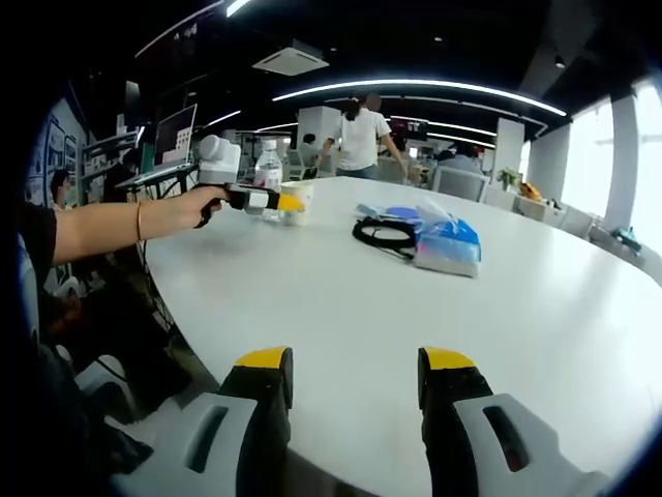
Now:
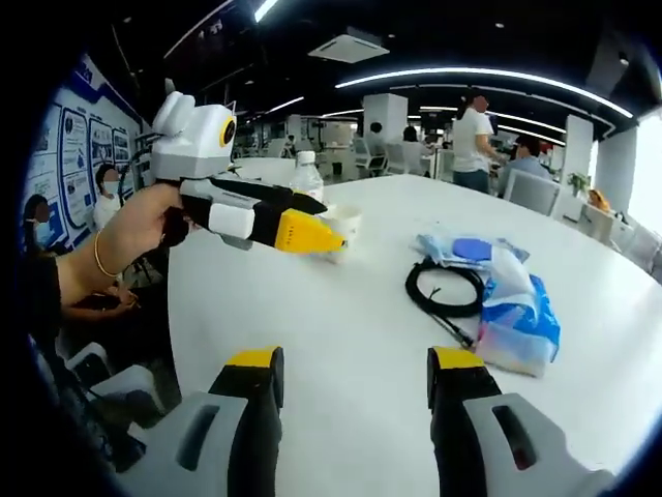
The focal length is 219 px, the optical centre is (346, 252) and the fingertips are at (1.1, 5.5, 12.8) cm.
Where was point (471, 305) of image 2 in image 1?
[406, 240]
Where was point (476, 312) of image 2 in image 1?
[412, 244]
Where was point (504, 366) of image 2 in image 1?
[443, 269]
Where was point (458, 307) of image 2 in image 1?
[397, 240]
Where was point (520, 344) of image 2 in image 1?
[449, 249]
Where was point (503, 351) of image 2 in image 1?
[438, 257]
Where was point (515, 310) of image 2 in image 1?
[438, 225]
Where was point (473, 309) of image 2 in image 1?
[409, 243]
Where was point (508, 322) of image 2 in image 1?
[435, 233]
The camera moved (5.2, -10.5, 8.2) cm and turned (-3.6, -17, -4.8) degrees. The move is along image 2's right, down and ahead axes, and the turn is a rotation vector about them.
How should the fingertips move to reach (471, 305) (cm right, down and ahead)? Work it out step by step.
In image 1: (406, 240)
Lens distortion: too large to triangulate
Depth ≈ 26.0 cm
Right of the camera ≈ 17.1 cm
Down from the camera ≈ 7.4 cm
Offset = (right, down, depth) - fingertips = (17.1, 7.4, 26.0) - (1.1, 5.5, 12.8) = (16.0, 1.9, 13.2) cm
Between the fingers? no
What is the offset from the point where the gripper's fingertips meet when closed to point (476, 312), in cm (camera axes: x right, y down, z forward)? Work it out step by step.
In image 1: (412, 244)
Lens distortion: too large to triangulate
Depth ≈ 25.2 cm
Right of the camera ≈ 17.6 cm
Down from the camera ≈ 8.2 cm
Offset = (right, down, depth) - fingertips = (17.6, 8.2, 25.2) - (1.1, 5.5, 12.8) = (16.5, 2.7, 12.4) cm
Between the fingers? no
